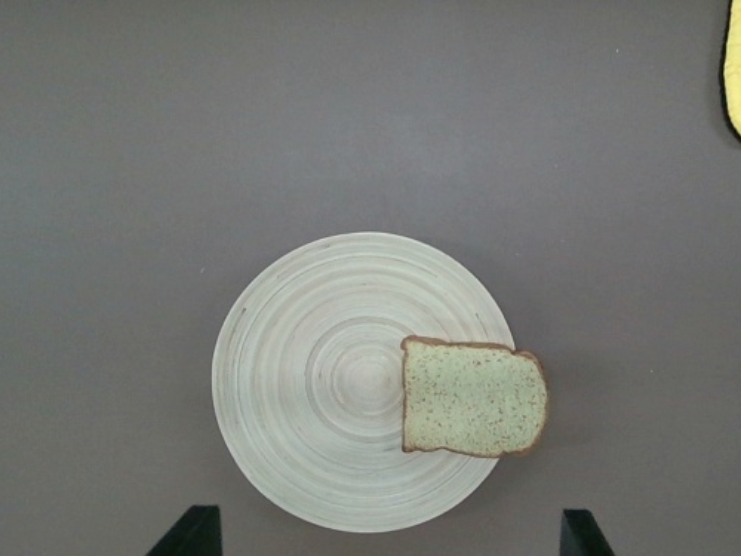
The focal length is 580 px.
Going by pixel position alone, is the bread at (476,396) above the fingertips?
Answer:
Yes.
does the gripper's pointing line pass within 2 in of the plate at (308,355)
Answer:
no
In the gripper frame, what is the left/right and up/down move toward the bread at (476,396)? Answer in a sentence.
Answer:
To center the bread at (476,396) on the tool axis, the gripper moves 2.1 in to the right and 2.4 in down.
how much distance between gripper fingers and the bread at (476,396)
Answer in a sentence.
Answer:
From the end effector fingertips to the bread at (476,396) it is 15.4 in.
